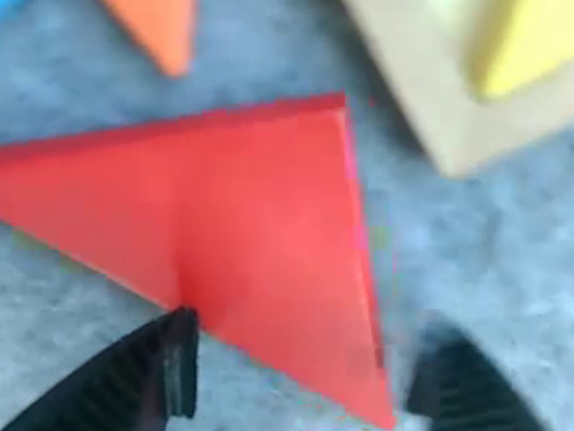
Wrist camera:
What depth would a depth sensor at the camera report for pixel [189, 128]?
Answer: Approximately 3.7 inches.
The red triangle at [226, 217] — depth?
Answer: Approximately 3.9 inches.
How much distance lies between the red triangle at [226, 217] and pixel [283, 407], point to point?
Answer: Approximately 1.9 inches.
